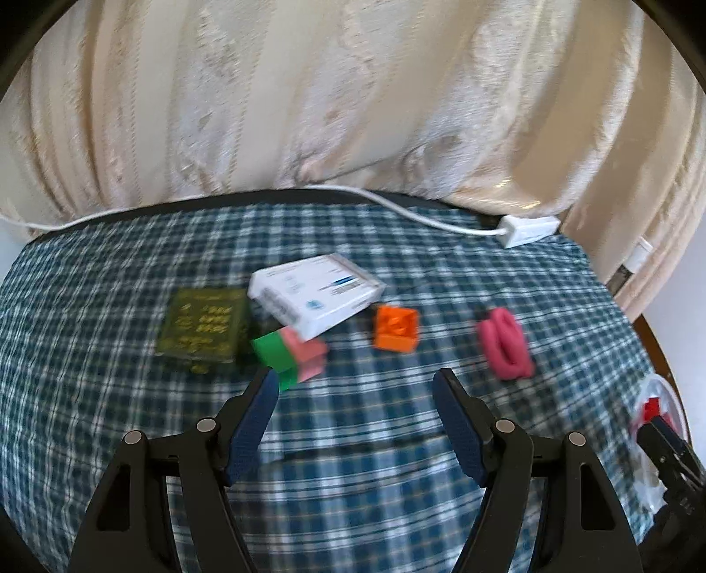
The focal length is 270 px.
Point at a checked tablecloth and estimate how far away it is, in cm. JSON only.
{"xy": [353, 463], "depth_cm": 15.8}
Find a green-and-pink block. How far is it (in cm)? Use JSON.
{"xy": [288, 353], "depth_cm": 17.5}
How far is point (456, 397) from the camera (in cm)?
8.8
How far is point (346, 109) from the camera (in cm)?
28.5
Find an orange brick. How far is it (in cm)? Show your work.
Position in the image: (396, 329)
Edge pixels: (395, 352), (397, 306)
Size in pixels = √((397 − 395)² + (352 − 306)²) = 46 px
Actual size ≈ 3.8 cm
Distance = focal length × actual size / size in pixels = 270 × 3.8 / 46 = 22.3 cm
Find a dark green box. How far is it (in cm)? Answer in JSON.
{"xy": [202, 329], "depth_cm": 17.5}
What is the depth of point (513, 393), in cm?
20.6
